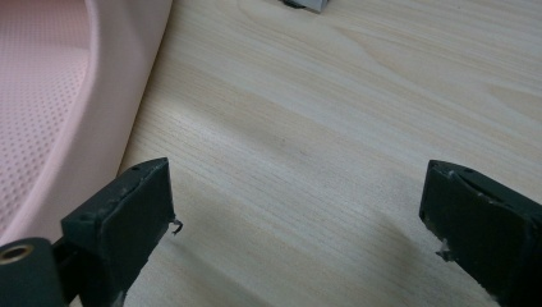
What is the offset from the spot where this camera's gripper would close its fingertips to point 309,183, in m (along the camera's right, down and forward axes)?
(0.008, 0.006, 0.004)

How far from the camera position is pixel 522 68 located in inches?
5.89

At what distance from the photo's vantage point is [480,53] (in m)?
0.156

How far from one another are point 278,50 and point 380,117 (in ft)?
0.222

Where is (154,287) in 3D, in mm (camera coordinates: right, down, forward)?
(-41, 47, 97)

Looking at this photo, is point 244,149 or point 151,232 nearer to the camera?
point 151,232

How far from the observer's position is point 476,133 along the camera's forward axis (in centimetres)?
12.9

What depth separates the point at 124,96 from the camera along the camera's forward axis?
120 mm

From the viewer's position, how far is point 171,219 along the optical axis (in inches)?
3.42

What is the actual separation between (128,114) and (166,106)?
0.065ft

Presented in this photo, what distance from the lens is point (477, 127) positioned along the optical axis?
13.1 centimetres

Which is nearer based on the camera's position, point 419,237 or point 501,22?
point 419,237

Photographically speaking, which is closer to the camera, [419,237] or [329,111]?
[419,237]

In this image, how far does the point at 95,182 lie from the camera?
0.104 metres

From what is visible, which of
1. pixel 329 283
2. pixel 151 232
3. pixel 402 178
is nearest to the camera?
pixel 151 232

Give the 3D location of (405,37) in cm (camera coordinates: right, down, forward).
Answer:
(8.0, -6.8, 16.3)

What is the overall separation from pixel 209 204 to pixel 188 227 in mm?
12

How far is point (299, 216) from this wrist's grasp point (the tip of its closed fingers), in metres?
0.019

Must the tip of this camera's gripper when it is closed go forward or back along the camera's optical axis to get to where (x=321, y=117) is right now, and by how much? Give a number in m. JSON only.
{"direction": "forward", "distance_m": 0.022}

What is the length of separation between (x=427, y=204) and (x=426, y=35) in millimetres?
124

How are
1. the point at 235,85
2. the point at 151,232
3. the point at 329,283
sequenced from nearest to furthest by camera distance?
1. the point at 151,232
2. the point at 329,283
3. the point at 235,85

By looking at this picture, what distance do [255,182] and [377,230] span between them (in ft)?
0.171

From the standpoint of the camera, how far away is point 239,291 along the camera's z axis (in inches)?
3.79

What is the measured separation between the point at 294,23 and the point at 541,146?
5.48 inches

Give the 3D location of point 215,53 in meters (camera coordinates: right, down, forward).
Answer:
(-0.031, -0.057, 0.157)

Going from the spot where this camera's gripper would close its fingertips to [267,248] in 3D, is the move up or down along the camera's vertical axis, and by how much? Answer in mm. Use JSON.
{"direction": "down", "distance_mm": 29}

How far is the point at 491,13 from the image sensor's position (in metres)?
0.173
